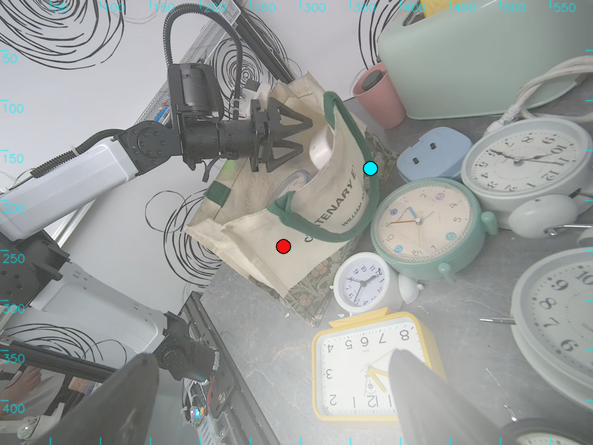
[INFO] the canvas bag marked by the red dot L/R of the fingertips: right
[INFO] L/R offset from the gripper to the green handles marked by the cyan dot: right by 5.4 in
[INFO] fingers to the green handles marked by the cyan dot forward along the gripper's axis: 11.4 in
